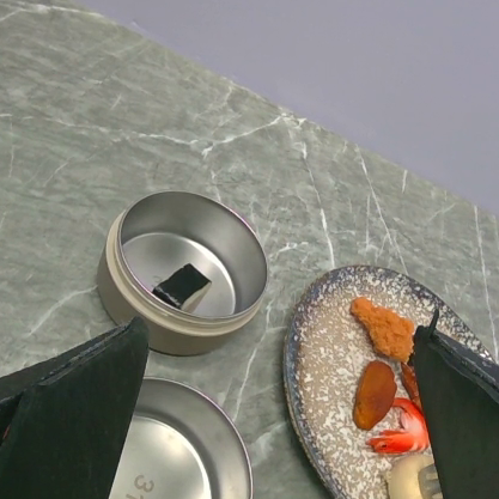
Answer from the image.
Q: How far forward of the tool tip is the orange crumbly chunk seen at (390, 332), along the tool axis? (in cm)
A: 14.9
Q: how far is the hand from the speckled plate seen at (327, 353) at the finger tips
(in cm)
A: 25.5
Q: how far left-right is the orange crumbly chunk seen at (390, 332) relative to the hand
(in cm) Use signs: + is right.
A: 8.7
